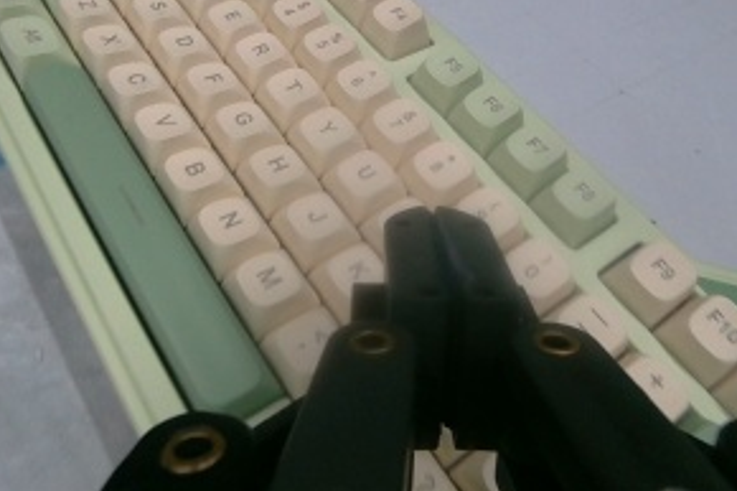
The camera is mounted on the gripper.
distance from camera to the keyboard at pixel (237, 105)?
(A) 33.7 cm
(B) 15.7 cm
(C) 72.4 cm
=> B
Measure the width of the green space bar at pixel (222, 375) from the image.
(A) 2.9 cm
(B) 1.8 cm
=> B
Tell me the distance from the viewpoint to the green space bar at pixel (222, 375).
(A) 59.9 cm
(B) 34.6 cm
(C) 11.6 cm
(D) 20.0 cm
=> C
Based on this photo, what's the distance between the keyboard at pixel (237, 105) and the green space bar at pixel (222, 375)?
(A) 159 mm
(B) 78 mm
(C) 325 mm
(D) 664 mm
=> B
